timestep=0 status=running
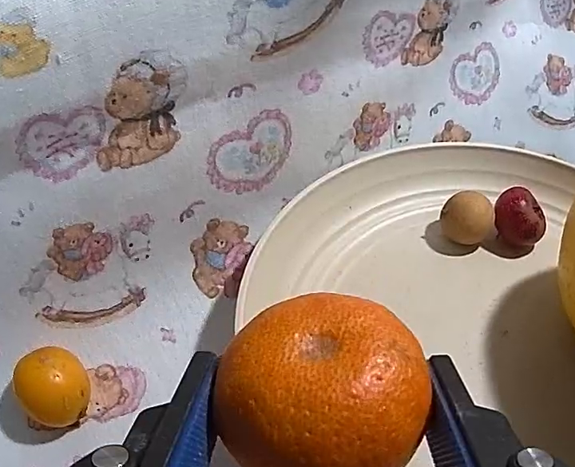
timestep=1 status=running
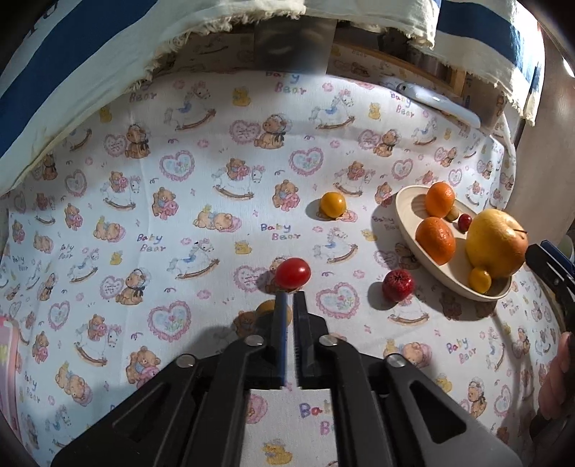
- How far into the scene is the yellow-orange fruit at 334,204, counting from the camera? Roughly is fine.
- 23 cm
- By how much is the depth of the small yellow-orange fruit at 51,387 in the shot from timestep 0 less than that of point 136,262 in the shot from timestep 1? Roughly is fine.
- 3 cm
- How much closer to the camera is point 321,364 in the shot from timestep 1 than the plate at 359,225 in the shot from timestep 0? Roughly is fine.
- 14 cm
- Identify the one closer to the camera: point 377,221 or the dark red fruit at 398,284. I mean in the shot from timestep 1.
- the dark red fruit at 398,284
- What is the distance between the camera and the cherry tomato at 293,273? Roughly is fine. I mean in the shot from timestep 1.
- 16 cm
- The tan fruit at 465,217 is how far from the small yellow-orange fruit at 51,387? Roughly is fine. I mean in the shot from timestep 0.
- 17 cm
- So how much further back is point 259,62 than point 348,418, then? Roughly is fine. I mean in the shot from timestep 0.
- 7 cm
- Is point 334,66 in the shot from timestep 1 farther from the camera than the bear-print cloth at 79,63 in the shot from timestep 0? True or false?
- true
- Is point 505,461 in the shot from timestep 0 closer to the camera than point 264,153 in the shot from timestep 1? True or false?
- true
